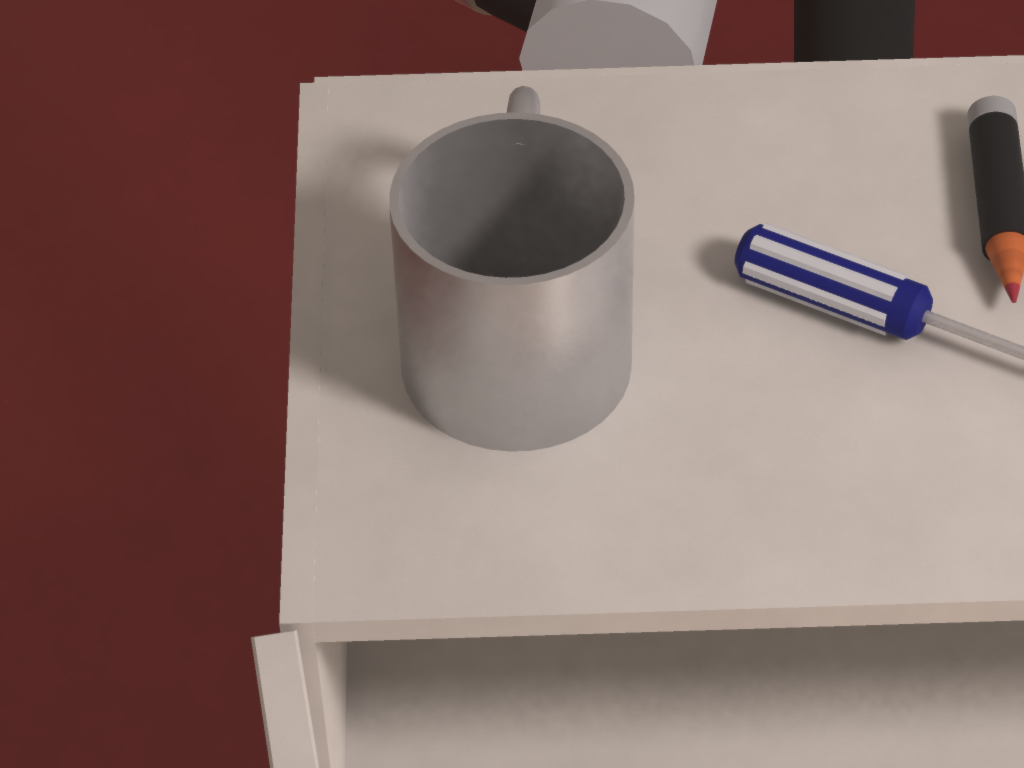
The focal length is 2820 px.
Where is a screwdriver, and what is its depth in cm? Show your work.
Location: (847, 286)
Edges: (870, 329), (892, 270)
Size in the image = √((892 − 870)² + (329 − 270)²) = 63 px
Real size ≈ 2.1 cm
Depth = focal length × real size / size in the image = 2820 × 2.1 / 63 = 94.0 cm
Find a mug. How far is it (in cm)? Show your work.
Location: (515, 330)
Edges: (505, 113), (530, 450)
Size in the image = √((530 − 505)² + (450 − 113)²) = 338 px
Real size ≈ 10.7 cm
Depth = focal length × real size / size in the image = 2820 × 10.7 / 338 = 89.3 cm
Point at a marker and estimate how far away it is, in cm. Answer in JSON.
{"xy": [999, 187], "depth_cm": 94.8}
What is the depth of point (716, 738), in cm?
99.0
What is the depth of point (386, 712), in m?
1.00
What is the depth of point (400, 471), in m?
0.89
